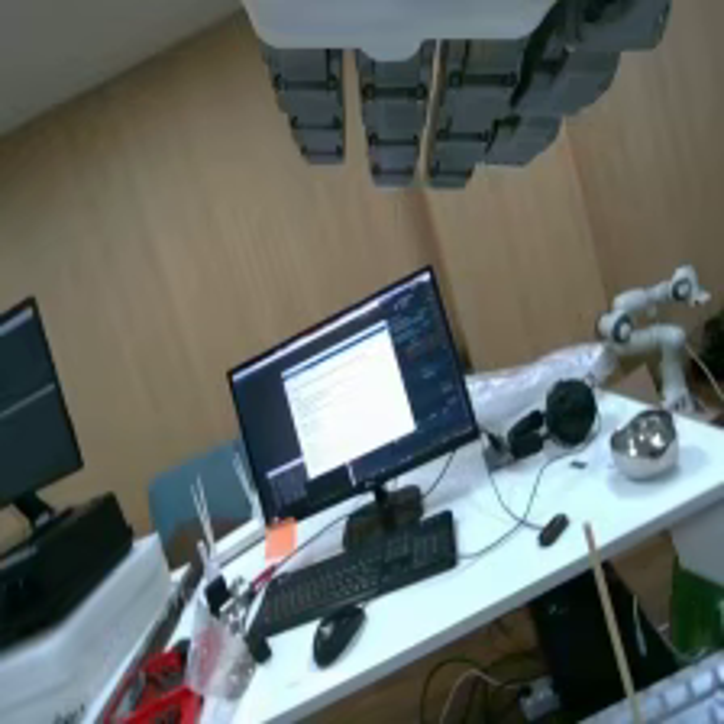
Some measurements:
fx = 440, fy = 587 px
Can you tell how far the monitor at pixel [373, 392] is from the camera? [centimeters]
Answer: 106.9 centimeters.
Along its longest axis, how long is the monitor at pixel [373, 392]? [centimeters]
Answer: 54.9 centimeters.
